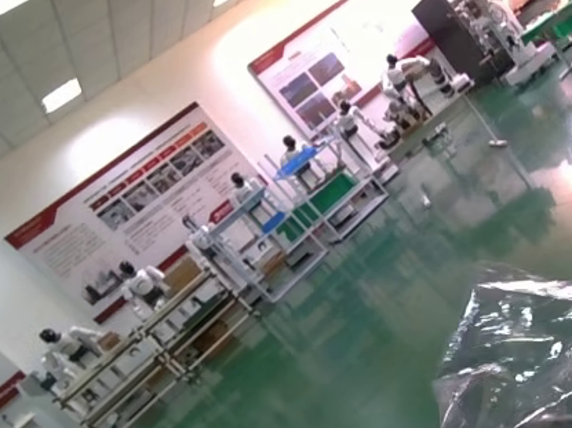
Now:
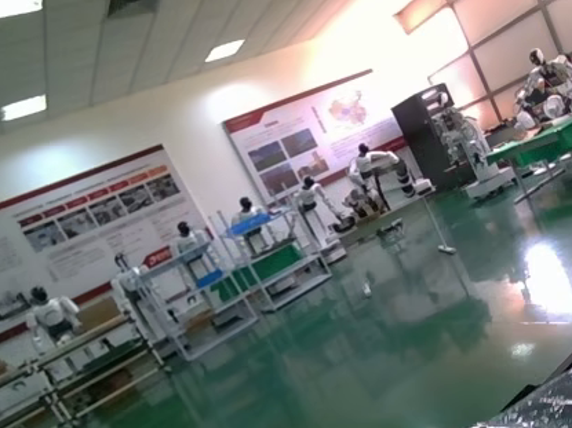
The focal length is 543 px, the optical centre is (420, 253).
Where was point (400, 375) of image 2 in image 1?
[476, 275]
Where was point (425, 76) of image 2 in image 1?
out of view
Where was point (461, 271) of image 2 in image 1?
[516, 163]
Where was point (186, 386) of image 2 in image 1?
[277, 325]
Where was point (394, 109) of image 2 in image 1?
[415, 10]
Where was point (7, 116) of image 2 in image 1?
[49, 108]
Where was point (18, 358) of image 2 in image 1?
[126, 328]
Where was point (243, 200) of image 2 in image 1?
[286, 139]
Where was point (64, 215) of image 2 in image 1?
[127, 191]
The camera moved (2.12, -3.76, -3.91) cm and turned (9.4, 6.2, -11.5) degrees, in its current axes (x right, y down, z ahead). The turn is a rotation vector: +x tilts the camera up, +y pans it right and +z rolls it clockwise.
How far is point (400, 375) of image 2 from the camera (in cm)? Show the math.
In image 1: (476, 275)
Lens distortion: small
Corrected for the turn = (476, 275) rotated by (-9.4, -6.2, 11.5) degrees = (403, 370)
Parallax in y = 370 - 375 = -5 px, too small to triangulate
Estimated depth: about 322.7 cm
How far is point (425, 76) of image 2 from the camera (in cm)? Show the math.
In image 1: out of view, so can't triangulate
Estimated depth: about 800.5 cm
